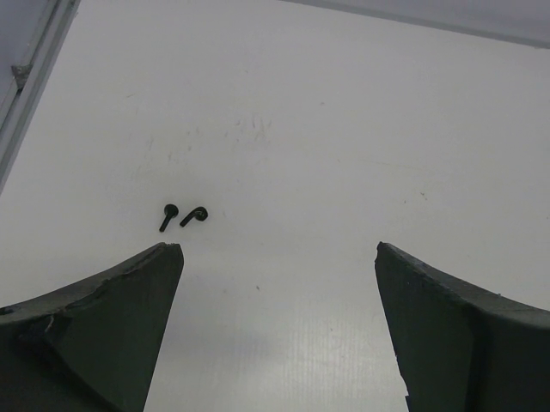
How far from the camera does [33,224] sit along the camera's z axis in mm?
355

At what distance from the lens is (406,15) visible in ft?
1.764

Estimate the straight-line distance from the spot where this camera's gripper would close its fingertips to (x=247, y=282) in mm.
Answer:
222

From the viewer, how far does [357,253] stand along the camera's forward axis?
1.268 feet

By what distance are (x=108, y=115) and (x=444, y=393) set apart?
43.7cm

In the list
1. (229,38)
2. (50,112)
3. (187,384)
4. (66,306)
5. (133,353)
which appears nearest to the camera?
(66,306)

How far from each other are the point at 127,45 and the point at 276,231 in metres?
0.320

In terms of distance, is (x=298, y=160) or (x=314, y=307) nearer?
(x=314, y=307)

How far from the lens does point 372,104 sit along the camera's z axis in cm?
46.1

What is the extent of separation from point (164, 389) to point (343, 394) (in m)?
0.175

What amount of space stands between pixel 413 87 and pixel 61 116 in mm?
467

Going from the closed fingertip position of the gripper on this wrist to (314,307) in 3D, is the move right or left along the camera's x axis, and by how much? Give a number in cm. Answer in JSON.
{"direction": "right", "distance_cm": 4.2}

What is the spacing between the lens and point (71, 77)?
16.52 inches

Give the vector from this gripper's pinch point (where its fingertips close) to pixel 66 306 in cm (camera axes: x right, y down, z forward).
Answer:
(-4.8, 0.5, -7.2)

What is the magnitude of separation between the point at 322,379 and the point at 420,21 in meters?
0.549

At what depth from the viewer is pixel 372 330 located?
35.9 centimetres

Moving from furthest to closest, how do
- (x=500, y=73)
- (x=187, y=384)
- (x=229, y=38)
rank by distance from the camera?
1. (x=500, y=73)
2. (x=229, y=38)
3. (x=187, y=384)

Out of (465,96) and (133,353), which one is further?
(465,96)

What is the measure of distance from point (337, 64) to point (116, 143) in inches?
12.41

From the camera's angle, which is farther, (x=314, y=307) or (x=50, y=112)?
(x=50, y=112)

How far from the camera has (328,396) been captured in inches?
13.10

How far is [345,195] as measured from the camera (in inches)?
16.13

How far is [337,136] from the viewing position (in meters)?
0.437

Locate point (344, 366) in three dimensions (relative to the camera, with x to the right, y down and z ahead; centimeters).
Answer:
(7.1, 16.1, 34.4)

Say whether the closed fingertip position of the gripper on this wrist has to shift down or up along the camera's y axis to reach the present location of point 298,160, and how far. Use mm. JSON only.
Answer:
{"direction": "up", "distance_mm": 79}

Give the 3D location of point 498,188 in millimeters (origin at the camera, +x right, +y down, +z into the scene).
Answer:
(293, -28, 439)

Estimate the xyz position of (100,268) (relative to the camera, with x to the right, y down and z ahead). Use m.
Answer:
(-0.182, 0.061, 0.348)
